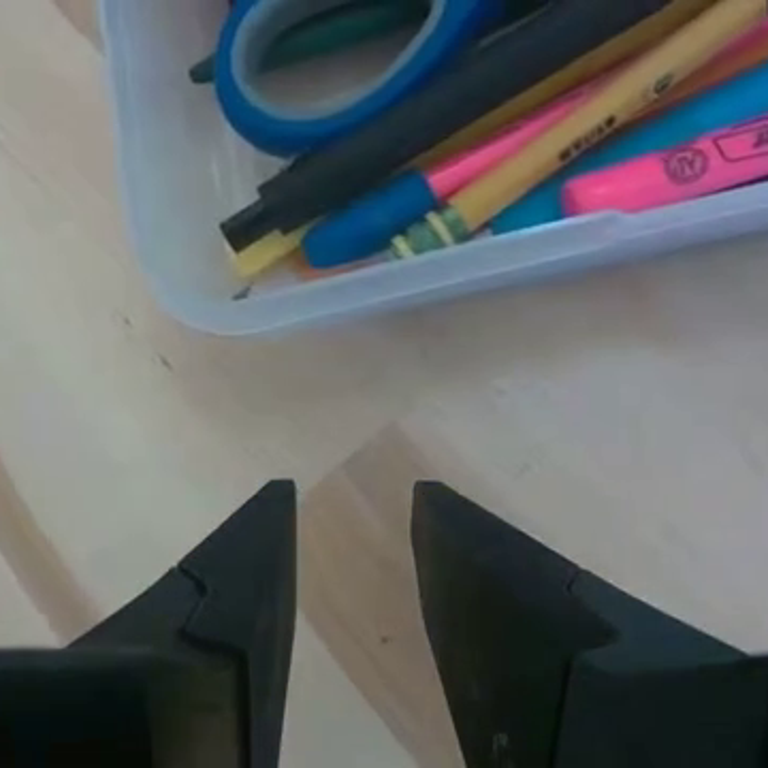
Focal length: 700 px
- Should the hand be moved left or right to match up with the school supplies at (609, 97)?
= right
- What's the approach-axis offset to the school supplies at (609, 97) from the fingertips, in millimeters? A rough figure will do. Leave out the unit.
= 31
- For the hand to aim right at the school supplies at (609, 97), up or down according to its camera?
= up
